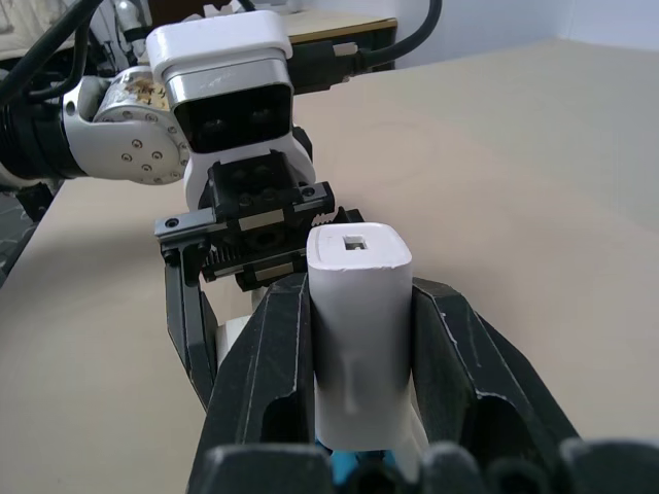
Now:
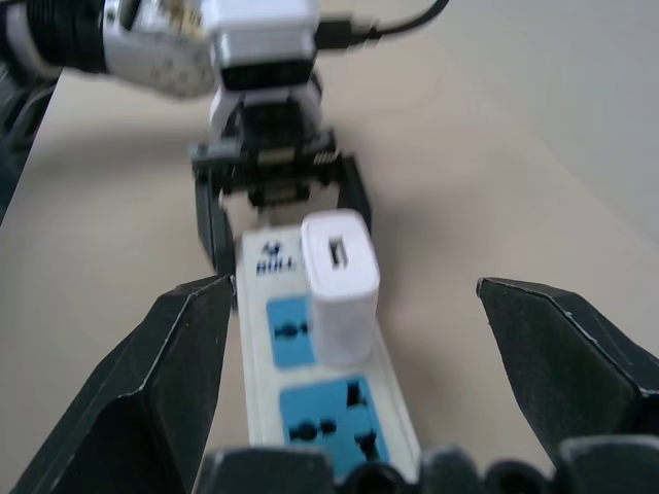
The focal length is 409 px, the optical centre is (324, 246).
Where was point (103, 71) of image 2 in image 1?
[76, 174]
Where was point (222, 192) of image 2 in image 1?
[203, 278]
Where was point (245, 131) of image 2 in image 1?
[220, 194]
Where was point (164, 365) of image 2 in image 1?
on the gripper
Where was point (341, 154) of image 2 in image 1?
[342, 210]
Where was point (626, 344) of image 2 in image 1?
on the gripper
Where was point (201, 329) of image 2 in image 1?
on the gripper
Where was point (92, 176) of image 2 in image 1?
[65, 286]
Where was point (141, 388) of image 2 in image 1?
on the gripper
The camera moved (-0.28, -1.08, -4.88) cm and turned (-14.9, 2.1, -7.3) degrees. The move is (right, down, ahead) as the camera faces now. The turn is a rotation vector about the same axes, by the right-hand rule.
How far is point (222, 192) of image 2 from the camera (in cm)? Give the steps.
In image 1: (203, 278)
Lens distortion: small
Without the rotation = (203, 278) rotated by (14.9, -2.1, 7.3) degrees = (188, 153)
Parallax in y = 153 - 192 = -39 px
Pixels from centre = 153 - 246 = -93 px
Depth = (focal length * move down - pixels from centre * move ahead) / parallax = (409 * (-1.08) - (-93) * (-4.88)) / (-39) = (-441.72 - 453.84) / (-39) = -895.56 / (-39) = 23.0 cm
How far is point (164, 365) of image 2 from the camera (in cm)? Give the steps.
In image 1: it moves with the camera, so can't triangulate
Estimated depth: about 6.3 cm
